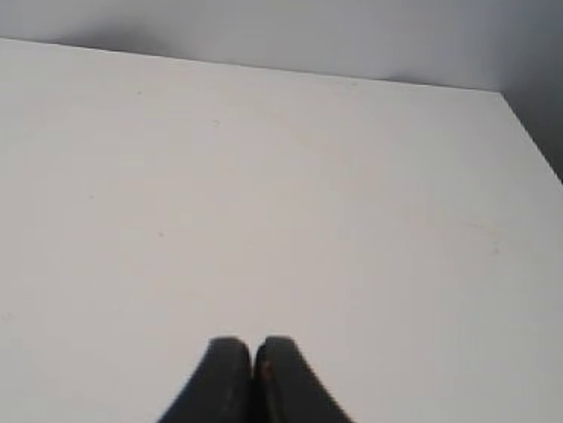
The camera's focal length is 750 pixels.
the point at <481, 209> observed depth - 21.5 inches
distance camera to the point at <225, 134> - 23.2 inches
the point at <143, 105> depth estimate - 24.0 inches
